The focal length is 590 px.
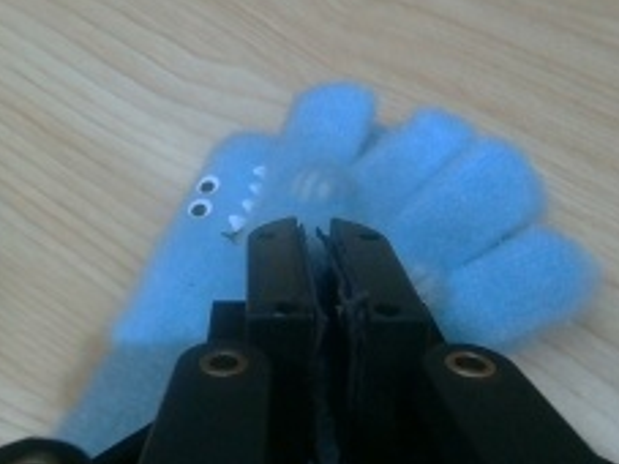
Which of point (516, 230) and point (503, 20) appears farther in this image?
point (503, 20)

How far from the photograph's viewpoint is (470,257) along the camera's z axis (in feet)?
0.427

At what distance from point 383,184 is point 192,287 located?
0.181ft

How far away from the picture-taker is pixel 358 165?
0.476 feet

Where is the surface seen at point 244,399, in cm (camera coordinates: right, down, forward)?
(-0.7, 1.8, 6.4)

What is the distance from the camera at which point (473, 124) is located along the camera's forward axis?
0.176 metres

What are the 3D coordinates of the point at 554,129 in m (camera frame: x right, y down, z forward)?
(0.069, -0.029, 0.176)

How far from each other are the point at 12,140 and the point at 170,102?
49 millimetres

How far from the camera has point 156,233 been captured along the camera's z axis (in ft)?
0.520

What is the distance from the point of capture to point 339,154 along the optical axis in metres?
0.143

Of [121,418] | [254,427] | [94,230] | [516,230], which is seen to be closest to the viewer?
[254,427]

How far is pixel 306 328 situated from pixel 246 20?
0.144m

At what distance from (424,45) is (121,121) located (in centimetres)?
9.6

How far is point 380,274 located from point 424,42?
12.4 cm

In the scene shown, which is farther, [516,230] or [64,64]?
[64,64]

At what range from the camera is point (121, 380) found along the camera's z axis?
0.098 m

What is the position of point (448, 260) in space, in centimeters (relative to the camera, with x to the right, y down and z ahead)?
(2.9, 0.6, 12.8)

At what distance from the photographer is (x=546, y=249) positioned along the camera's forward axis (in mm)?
127

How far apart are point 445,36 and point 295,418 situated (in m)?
0.150

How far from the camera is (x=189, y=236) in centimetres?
11.6

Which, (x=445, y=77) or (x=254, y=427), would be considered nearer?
(x=254, y=427)

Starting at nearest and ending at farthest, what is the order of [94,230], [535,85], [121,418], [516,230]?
[121,418] < [516,230] < [94,230] < [535,85]

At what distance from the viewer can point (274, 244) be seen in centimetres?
9.7
